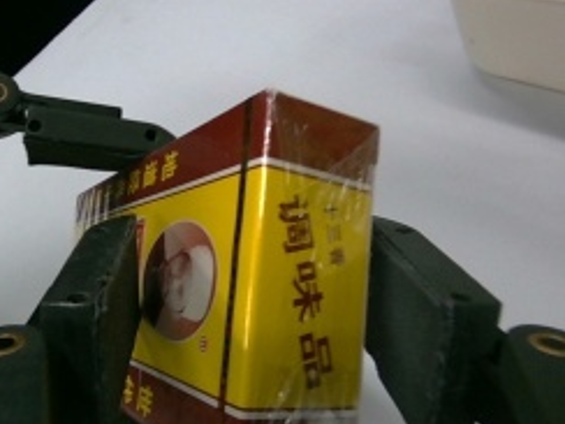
What's the camera's distance to the yellow-and-maroon cardboard box at (260, 293)?
1. 7.4 centimeters
2. 4.3 centimeters
Answer: 1. 7.4 centimeters
If I'm looking through this camera, how far away is the spot at (343, 207)?
1. 20.0 centimeters
2. 7.2 centimeters
3. 33.4 centimeters
4. 12.0 centimeters
Answer: 2. 7.2 centimeters
What distance is there between the yellow-and-maroon cardboard box at (260, 293) and the spot at (239, 47)?
1. 25.3 centimeters
2. 46.1 centimeters
Answer: 1. 25.3 centimeters
Compare the depth of the spot at (89, 249) and the spot at (239, 47); which is closer to the camera?
1. the spot at (89, 249)
2. the spot at (239, 47)
Answer: 1. the spot at (89, 249)
Range to the spot at (519, 376)?
1. 2.1 centimeters
2. 13.3 centimeters
3. 7.2 centimeters
4. 3.9 centimeters
Answer: 3. 7.2 centimeters
